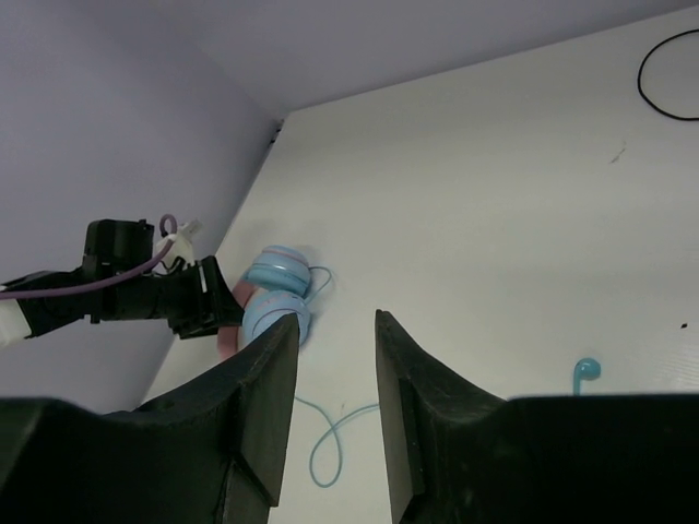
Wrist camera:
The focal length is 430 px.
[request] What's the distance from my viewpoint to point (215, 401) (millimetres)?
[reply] 74 millimetres
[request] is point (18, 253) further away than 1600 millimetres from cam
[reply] No
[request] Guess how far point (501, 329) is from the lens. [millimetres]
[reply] 411 millimetres
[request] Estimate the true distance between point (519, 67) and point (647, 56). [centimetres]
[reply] 14.9 centimetres
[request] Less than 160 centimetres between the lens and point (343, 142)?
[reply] Yes
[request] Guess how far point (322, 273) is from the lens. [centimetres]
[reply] 61.0 centimetres
